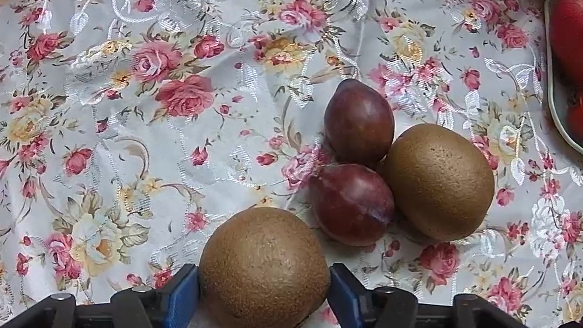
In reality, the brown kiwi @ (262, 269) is 5 cm wide.
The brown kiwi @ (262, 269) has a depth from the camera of 12 cm.
